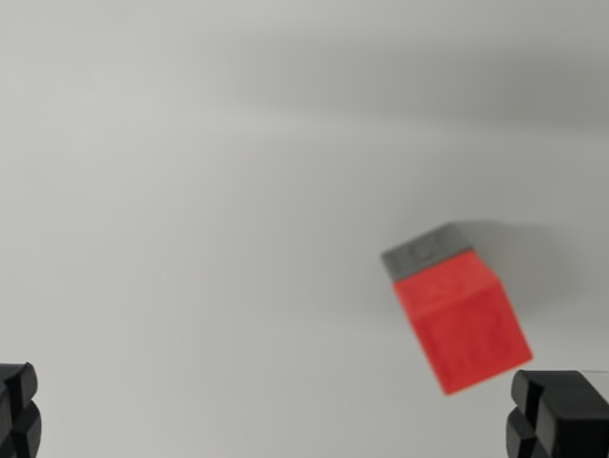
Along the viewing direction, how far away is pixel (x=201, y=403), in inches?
18.4 in
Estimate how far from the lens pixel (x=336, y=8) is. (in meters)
0.393 m
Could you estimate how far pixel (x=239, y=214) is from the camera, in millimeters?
430 mm
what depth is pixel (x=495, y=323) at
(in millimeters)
337 mm
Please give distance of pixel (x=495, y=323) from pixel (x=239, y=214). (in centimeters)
19.0 cm
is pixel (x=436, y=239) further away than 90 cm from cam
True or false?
false
